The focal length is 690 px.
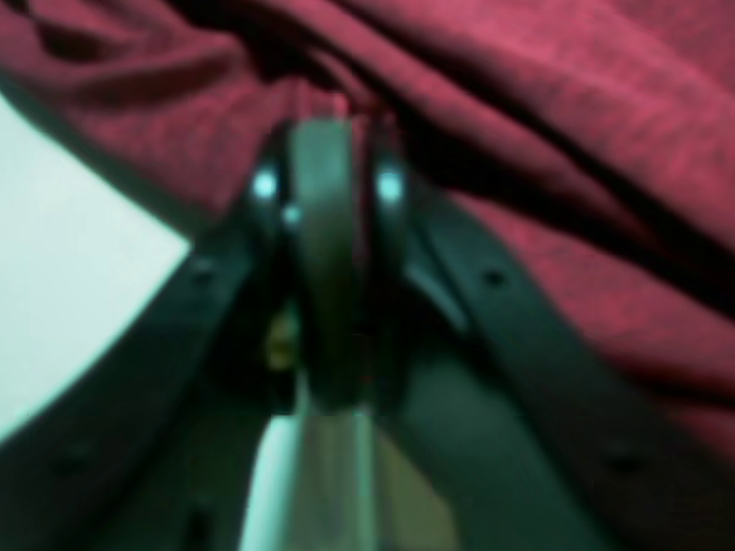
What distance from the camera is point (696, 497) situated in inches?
2.22

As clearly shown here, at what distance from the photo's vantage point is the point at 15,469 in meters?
0.056

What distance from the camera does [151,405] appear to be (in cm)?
6.3

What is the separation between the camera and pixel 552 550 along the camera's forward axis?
0.062 meters

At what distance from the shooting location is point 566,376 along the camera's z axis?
68 millimetres

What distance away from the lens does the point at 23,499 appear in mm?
53

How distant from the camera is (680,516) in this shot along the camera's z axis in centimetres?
5.4

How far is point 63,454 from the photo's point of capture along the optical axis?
58mm

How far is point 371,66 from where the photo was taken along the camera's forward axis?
0.136 metres

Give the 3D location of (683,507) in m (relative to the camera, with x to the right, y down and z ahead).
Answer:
(0.024, 0.018, 0.055)

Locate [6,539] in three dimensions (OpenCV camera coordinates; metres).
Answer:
(-0.026, 0.019, 0.050)
